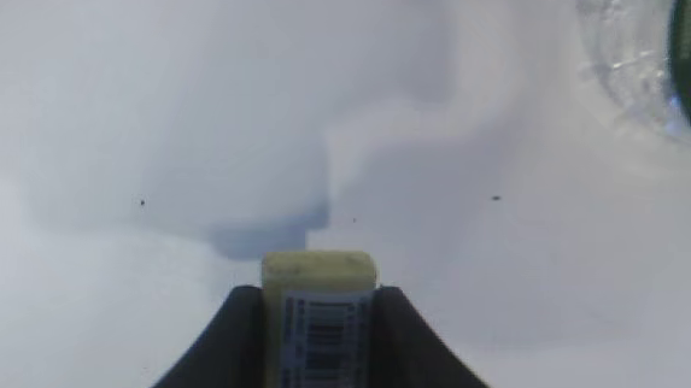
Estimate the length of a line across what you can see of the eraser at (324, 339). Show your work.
Real span ≈ 1.9 cm
Edges: (267, 339), (369, 339)
Apparent span = 369 - 267 = 102 px
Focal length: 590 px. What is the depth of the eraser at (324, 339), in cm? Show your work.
Distance from the camera = focal length * real span / apparent span = 590 * 1.9 / 102 = 11.0 cm
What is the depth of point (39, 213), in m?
0.14
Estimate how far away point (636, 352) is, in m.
0.18
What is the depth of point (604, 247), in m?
0.17
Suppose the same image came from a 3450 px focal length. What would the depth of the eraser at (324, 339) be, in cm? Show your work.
Distance from the camera = focal length * real span / apparent span = 3450 * 1.9 / 102 = 64.3 cm
